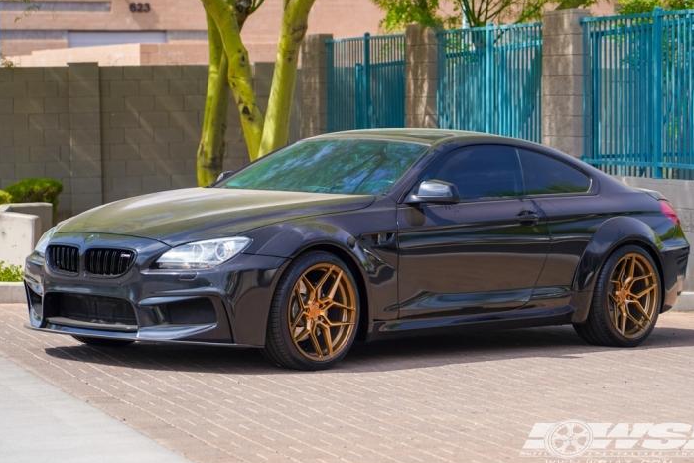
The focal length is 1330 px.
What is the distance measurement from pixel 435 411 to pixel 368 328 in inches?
55.9

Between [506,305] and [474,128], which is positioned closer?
[506,305]

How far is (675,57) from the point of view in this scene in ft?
46.3

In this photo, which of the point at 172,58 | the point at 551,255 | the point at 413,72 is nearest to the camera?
the point at 551,255

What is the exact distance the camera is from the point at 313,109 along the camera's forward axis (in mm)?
22685

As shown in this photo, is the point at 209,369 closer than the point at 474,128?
Yes

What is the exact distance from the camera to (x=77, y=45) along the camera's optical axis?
47.9 metres

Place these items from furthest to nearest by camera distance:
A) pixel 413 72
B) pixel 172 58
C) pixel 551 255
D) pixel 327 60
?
pixel 172 58 > pixel 327 60 > pixel 413 72 > pixel 551 255

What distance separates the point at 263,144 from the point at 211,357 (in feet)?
22.7

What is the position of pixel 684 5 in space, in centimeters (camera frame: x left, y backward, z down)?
(-615, -2417, -412)

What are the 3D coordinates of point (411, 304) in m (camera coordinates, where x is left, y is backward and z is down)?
(-0.43, -8.76, 0.48)

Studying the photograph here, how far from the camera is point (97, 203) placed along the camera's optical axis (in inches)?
875

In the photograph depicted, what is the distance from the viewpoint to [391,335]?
8712mm

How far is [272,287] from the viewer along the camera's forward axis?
8.05m

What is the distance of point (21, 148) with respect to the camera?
21776 mm

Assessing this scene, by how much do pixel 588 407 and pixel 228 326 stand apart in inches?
85.6

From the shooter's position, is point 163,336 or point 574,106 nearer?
point 163,336

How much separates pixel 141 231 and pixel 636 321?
3.91 m

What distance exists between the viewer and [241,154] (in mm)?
23835

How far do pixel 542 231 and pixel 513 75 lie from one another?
7.70 meters

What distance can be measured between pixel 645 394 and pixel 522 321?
1.62 m

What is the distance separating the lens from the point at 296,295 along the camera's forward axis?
8.23 meters

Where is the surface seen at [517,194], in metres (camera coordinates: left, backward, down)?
(-1.22, -9.51, -0.27)
